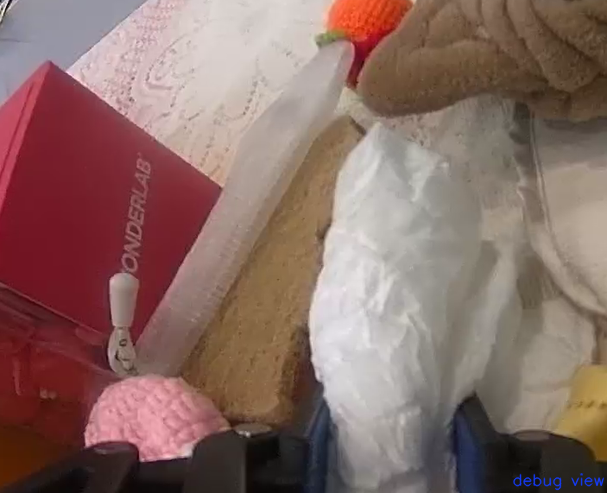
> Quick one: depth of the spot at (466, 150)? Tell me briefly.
The camera is 0.243m from the spot at (466, 150).
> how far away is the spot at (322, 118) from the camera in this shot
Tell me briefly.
Roughly 0.245m.
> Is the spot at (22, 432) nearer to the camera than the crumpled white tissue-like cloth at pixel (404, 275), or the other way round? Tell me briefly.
The crumpled white tissue-like cloth at pixel (404, 275) is closest.
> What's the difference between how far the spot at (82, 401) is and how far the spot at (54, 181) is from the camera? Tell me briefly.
0.041m, approximately.
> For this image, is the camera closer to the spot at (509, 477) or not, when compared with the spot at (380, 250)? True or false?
True.
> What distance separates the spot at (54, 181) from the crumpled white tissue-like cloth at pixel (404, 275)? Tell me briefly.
~0.158m
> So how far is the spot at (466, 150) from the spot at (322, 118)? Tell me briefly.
roughly 0.057m
